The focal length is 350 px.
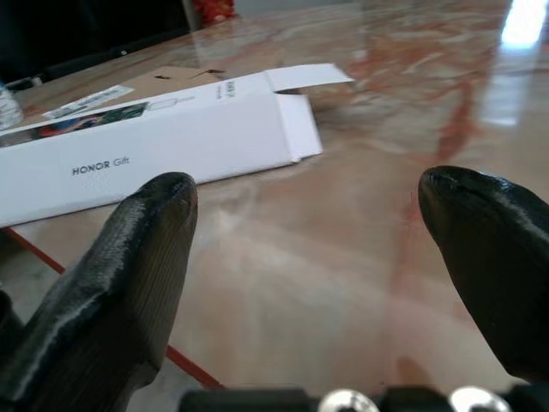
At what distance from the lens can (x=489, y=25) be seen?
1.380 feet

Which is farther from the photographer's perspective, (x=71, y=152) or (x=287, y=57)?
(x=287, y=57)

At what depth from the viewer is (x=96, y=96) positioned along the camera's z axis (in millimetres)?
426

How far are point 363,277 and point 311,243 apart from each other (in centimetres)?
3.1

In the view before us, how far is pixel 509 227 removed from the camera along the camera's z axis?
0.213 feet

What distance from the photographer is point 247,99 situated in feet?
0.800

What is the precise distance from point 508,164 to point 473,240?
137 millimetres

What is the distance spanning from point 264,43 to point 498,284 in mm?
579

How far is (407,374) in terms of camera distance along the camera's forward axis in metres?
0.105

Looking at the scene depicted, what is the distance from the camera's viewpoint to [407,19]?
1.770 feet

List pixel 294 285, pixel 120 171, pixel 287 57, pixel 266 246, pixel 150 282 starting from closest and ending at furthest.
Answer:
1. pixel 150 282
2. pixel 294 285
3. pixel 266 246
4. pixel 120 171
5. pixel 287 57

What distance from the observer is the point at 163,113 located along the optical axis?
250mm

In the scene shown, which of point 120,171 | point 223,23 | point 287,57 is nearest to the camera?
point 120,171

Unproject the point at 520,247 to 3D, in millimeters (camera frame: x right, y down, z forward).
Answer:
(45, 9, 62)

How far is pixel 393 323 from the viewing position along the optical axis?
12.0 centimetres

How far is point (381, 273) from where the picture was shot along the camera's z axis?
13.9cm

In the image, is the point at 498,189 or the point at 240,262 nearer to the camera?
the point at 498,189

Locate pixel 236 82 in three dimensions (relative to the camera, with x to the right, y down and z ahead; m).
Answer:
(-0.028, -0.095, 0.281)

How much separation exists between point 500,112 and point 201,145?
0.668ft

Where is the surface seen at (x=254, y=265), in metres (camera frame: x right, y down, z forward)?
(-0.008, 0.030, 0.156)

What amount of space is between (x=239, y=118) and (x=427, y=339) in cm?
17.7

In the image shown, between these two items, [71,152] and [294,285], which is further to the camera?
[71,152]
